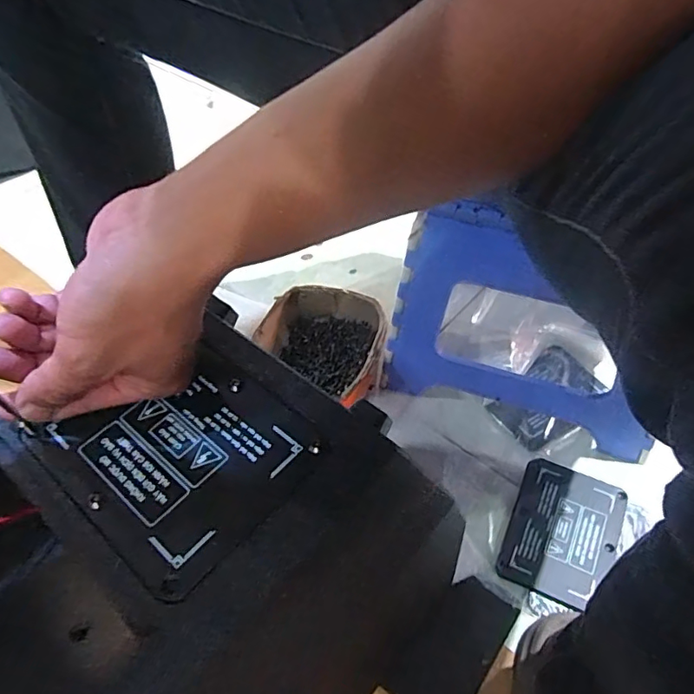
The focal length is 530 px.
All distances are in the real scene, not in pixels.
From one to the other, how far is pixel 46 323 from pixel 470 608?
41.8cm

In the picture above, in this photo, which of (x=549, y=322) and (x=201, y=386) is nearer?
(x=201, y=386)

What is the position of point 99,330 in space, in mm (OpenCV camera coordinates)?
(-107, -7, 234)

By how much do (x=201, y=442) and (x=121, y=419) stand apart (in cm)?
4.9

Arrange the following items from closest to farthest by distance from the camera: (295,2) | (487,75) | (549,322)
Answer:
(487,75) → (295,2) → (549,322)

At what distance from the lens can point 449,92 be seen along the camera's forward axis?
0.211 m

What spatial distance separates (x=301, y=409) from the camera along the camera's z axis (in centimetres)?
28.4

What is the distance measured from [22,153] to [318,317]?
0.744 m

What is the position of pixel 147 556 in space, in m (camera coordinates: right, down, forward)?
(-0.089, 0.094, 0.236)

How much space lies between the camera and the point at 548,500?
54.3cm

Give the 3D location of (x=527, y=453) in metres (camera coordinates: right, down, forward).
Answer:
(0.207, 0.122, 0.586)

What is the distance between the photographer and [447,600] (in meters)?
0.473

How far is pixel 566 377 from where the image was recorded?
0.646 metres

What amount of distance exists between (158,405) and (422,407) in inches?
15.87

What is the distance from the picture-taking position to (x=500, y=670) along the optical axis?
17.81 inches

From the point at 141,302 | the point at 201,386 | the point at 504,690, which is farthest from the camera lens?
the point at 504,690

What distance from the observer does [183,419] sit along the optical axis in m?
0.285

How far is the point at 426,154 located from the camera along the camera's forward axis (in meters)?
0.224

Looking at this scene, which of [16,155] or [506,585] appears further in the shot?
[16,155]

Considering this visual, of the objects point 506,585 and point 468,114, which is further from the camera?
point 506,585

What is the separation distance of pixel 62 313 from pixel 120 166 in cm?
31.0

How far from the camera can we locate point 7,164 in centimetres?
104.2

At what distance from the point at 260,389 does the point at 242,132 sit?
0.130 metres
